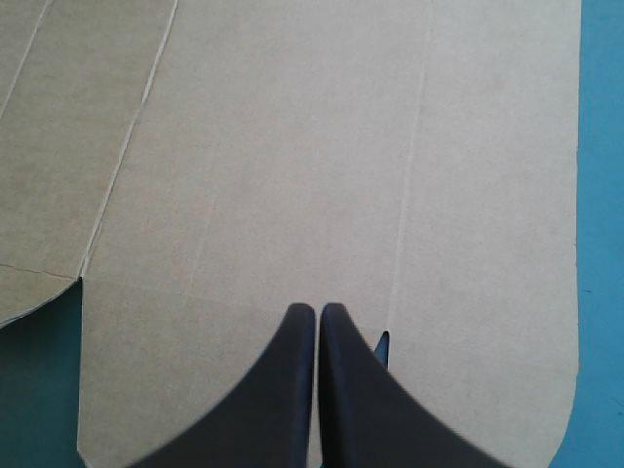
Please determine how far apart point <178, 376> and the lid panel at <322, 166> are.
~15.0 centimetres.
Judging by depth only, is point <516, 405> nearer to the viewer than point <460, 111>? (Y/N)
Y.
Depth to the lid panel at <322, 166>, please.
~30.7 centimetres.
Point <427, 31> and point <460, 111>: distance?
~6.5 centimetres.
